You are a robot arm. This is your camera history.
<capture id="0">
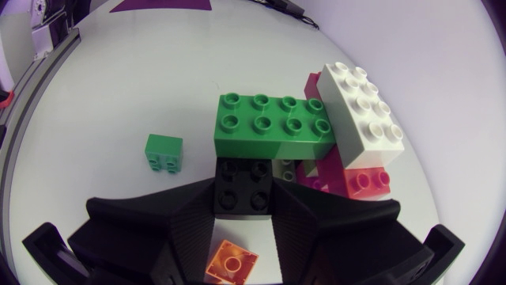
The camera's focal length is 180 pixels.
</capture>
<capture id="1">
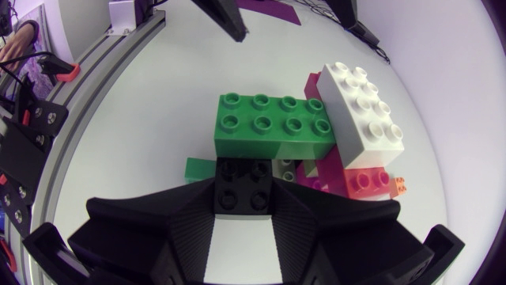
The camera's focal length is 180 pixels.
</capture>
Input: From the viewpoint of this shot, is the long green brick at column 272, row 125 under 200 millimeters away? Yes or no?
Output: Yes.
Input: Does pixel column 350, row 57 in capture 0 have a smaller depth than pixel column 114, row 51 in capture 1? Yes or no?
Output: No.
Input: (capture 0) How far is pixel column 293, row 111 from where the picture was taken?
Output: 100 millimeters.
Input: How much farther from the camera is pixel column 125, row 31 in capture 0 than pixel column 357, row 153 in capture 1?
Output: 216 millimeters.
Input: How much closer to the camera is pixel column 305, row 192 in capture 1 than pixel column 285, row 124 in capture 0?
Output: 25 millimeters.
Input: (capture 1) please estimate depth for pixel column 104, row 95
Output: 187 millimeters.
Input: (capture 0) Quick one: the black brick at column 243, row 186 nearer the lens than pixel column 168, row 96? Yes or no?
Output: Yes.
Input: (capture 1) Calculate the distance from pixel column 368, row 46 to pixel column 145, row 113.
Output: 931 millimeters.
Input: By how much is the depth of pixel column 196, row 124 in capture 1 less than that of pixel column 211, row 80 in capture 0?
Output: 54 millimeters.
